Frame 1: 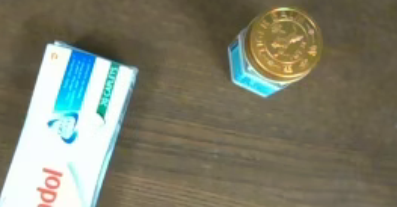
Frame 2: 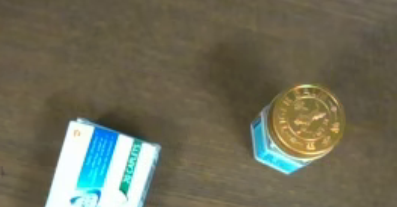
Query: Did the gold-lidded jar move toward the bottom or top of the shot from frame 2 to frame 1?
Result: top
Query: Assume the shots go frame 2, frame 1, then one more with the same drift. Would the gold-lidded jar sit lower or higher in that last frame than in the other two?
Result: higher
